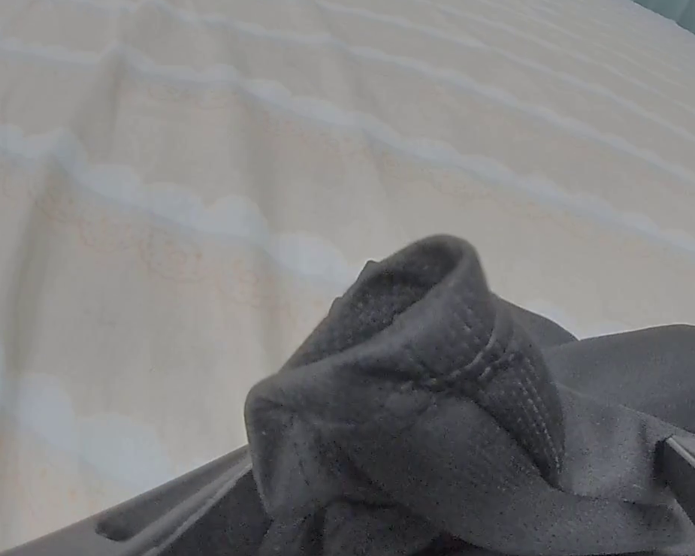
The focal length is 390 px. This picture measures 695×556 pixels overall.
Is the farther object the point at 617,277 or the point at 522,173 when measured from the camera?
the point at 522,173

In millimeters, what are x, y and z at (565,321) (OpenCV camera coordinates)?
(75, 16, 121)

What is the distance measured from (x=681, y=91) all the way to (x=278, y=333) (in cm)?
47.8

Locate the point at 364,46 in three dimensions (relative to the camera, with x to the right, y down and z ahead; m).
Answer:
(0.004, -0.144, 0.226)

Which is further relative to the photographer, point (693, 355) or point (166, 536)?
point (693, 355)

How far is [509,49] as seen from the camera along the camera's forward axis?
259mm

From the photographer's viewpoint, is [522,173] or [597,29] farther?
[597,29]

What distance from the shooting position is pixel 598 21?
15.96 inches

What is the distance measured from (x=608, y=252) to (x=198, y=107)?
0.639 feet

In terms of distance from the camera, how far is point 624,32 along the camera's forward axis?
40.4 cm

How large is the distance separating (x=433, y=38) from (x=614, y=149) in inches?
6.03

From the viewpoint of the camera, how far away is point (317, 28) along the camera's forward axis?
9.24 inches

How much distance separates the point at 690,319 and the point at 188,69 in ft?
0.887

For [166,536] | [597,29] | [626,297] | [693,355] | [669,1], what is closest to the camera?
[166,536]

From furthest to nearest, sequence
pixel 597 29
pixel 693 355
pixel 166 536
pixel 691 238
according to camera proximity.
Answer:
pixel 597 29, pixel 691 238, pixel 693 355, pixel 166 536

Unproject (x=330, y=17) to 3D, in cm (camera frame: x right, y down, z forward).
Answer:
(-2.2, -18.4, 25.3)

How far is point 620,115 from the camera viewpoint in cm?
22.1

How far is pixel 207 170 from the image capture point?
0.149 m

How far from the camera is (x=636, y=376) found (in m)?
0.095

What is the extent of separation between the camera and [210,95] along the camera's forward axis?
177 millimetres

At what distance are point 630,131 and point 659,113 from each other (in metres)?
0.081

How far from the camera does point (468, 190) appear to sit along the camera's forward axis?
6.20 inches

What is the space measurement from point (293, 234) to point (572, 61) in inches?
11.88
